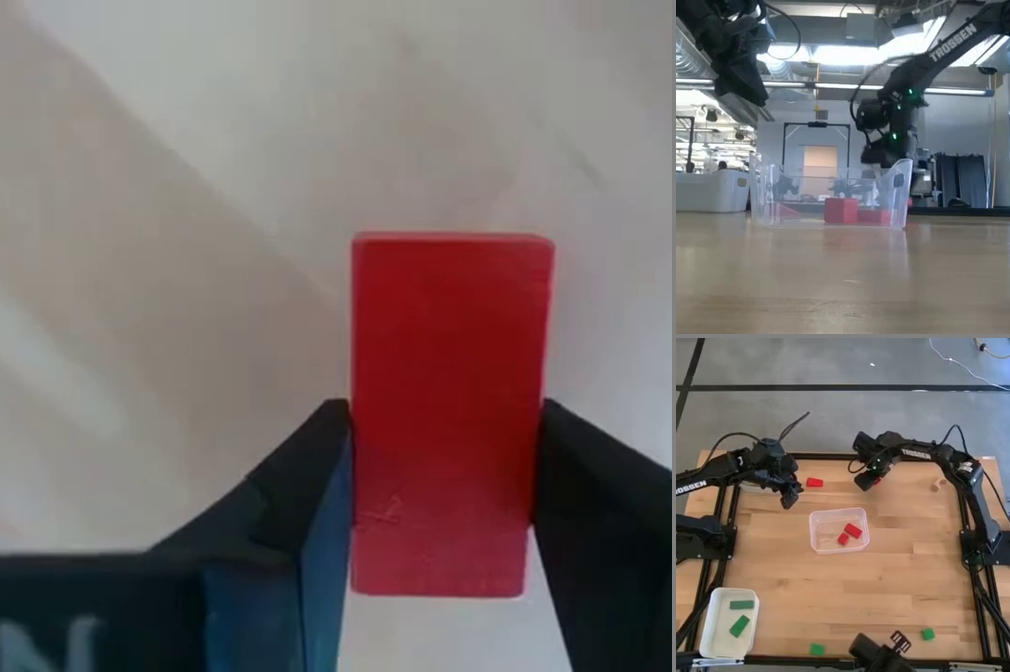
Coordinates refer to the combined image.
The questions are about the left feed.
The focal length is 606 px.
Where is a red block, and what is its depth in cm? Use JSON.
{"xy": [450, 319], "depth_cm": 9.1}
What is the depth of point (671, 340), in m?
0.126
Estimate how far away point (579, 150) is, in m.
0.116
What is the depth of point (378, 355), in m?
0.092
